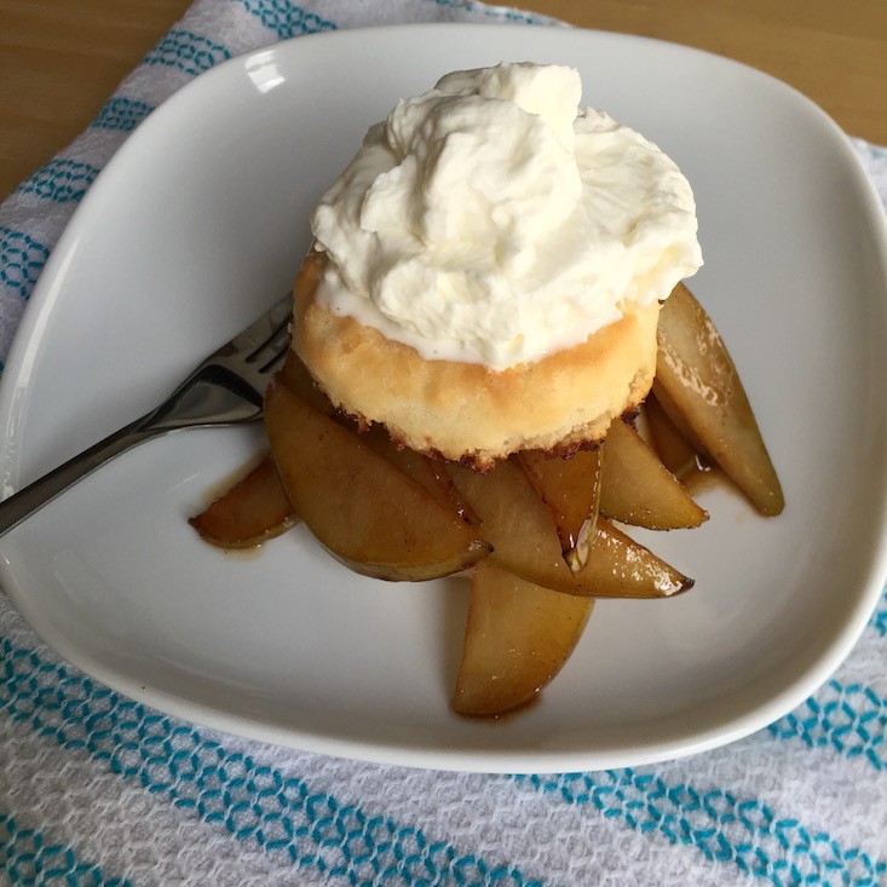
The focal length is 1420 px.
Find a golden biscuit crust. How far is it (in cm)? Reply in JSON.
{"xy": [474, 391], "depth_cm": 27.9}
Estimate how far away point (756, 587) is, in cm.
30.3
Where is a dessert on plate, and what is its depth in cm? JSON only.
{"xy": [501, 373], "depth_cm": 27.8}
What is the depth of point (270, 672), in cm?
29.8
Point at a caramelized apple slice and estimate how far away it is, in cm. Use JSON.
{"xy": [541, 541], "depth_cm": 29.0}
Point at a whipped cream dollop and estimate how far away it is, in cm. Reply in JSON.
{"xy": [504, 219], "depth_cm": 26.4}
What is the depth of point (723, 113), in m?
0.37
